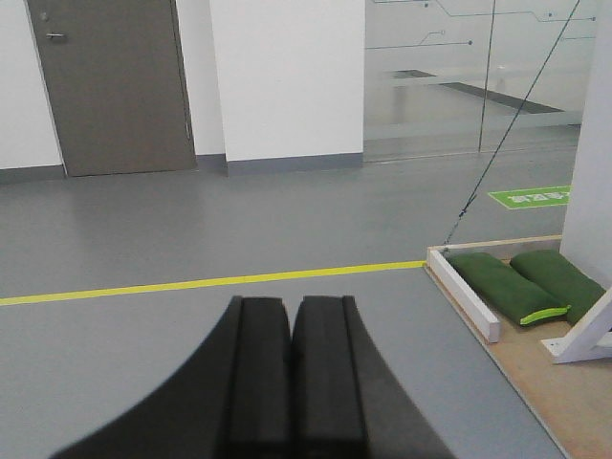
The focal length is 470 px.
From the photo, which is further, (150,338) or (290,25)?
(290,25)

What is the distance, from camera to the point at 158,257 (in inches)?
84.10

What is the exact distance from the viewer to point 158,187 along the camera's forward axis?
3.040 meters

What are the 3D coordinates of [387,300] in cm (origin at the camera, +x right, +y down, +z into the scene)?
(34.2, 33.2, 172.7)

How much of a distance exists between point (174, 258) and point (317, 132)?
143.9cm

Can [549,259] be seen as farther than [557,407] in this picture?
Yes

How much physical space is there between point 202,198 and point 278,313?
2743 mm

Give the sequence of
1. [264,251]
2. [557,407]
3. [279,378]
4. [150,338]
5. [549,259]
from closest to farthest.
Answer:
[279,378] → [557,407] → [150,338] → [549,259] → [264,251]

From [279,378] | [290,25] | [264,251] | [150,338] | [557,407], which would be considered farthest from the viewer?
[290,25]

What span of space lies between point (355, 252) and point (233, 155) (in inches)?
53.74

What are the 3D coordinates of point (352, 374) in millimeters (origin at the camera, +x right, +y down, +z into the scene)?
(12, 33, 97)

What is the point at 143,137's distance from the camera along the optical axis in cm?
327.6

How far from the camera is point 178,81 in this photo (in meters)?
3.169

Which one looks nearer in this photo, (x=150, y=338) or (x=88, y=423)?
(x=88, y=423)

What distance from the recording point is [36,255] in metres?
2.220

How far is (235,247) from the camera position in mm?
2191

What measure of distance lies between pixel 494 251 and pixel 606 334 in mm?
539

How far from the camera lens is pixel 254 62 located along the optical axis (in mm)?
2945

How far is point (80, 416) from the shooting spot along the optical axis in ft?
4.230

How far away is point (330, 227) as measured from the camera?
2347mm

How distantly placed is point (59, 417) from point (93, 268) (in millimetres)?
879

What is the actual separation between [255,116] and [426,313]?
1854 mm

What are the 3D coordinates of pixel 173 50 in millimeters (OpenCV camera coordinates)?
(-779, -1037, 3098)
